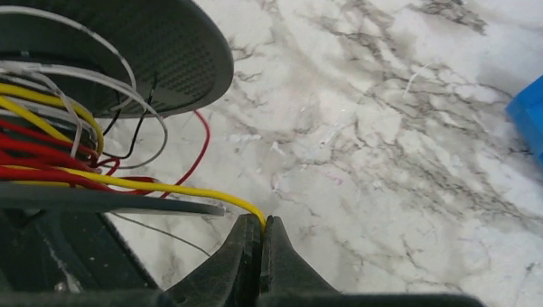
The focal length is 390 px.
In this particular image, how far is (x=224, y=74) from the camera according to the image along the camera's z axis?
6.70 inches

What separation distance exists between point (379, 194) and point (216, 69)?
0.722 ft

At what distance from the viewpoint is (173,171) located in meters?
0.400

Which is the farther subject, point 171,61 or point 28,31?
point 171,61

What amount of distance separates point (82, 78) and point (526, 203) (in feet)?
1.055

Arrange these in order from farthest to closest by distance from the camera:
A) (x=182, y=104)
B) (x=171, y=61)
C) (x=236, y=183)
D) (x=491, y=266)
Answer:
(x=236, y=183), (x=491, y=266), (x=182, y=104), (x=171, y=61)

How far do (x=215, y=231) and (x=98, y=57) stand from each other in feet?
0.807

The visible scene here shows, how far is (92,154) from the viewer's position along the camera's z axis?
0.499 ft

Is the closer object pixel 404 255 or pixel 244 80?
pixel 404 255

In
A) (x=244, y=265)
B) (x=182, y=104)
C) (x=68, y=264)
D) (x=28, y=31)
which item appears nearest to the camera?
(x=244, y=265)

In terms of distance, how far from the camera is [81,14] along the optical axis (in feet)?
0.430

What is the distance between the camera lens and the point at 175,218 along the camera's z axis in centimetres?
38.6

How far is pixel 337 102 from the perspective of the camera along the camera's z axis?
14.47 inches

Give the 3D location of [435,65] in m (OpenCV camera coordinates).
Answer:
(0.147, -0.078, 0.350)

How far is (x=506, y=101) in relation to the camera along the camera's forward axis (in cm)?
32.6

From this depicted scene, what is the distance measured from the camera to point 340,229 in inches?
13.36

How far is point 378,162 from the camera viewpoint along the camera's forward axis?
344 mm

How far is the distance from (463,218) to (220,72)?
24.7 centimetres

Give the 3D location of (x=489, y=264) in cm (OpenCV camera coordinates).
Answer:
(17.3, 8.8, 30.1)

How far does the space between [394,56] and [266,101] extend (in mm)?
127

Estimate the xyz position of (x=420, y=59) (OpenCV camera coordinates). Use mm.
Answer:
(135, -85, 355)

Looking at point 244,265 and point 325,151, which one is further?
point 325,151

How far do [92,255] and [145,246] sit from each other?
0.207ft
